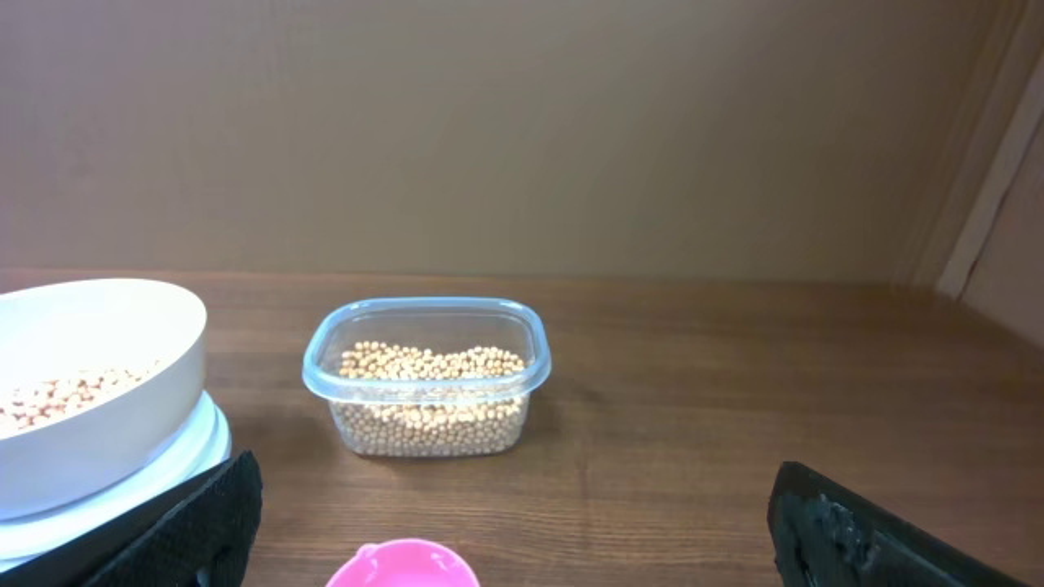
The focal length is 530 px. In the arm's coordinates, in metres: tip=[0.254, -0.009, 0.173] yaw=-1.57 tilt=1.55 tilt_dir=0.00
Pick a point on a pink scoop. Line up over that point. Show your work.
Pink scoop: at (411, 561)
Where the gripper would land: below the picture
Offset right in the picture: about -0.046 m
Offset up in the picture: about 0.103 m
Picture right, in the arm's axes = (cos(yaw), sin(yaw)) = (cos(-1.57), sin(-1.57)) = (0.001, -1.000)
Picture up, in the arm's axes = (-sin(yaw), cos(yaw)) = (1.000, 0.001)
Move = offset right * picture right + offset up * picture up = -0.046 * (0.001, -1.000) + 0.103 * (1.000, 0.001) = (0.103, 0.046) m
New position = tip + move = (0.254, -0.009) + (0.103, 0.046) = (0.357, 0.037) m
Distance to move = sqrt(0.103^2 + 0.046^2) = 0.113 m
Already lined up (within 0.02 m)? 0.113 >= 0.02, so no
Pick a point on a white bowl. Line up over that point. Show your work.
White bowl: at (103, 323)
Where the gripper would land: below the picture
Offset right in the picture: about -0.278 m
Offset up in the picture: about 0.240 m
Picture right, in the arm's axes = (cos(yaw), sin(yaw)) = (cos(-1.57), sin(-1.57)) = (0.001, -1.000)
Picture up, in the arm's axes = (-sin(yaw), cos(yaw)) = (1.000, 0.001)
Move = offset right * picture right + offset up * picture up = -0.278 * (0.001, -1.000) + 0.240 * (1.000, 0.001) = (0.240, 0.278) m
New position = tip + move = (0.254, -0.009) + (0.240, 0.278) = (0.494, 0.269) m
Distance to move = sqrt(0.240^2 + 0.278^2) = 0.367 m
Already lined up (within 0.02 m)? 0.367 >= 0.02, so no
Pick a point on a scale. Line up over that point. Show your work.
Scale: at (38, 532)
Where the gripper would land: below the picture
Offset right in the picture: about -0.226 m
Offset up in the picture: about 0.107 m
Picture right, in the arm's axes = (cos(yaw), sin(yaw)) = (cos(-1.57), sin(-1.57)) = (0.001, -1.000)
Picture up, in the arm's axes = (-sin(yaw), cos(yaw)) = (1.000, 0.001)
Move = offset right * picture right + offset up * picture up = -0.226 * (0.001, -1.000) + 0.107 * (1.000, 0.001) = (0.107, 0.226) m
New position = tip + move = (0.254, -0.009) + (0.107, 0.226) = (0.361, 0.217) m
Distance to move = sqrt(0.107^2 + 0.226^2) = 0.250 m
Already lined up (within 0.02 m)? 0.250 >= 0.02, so no
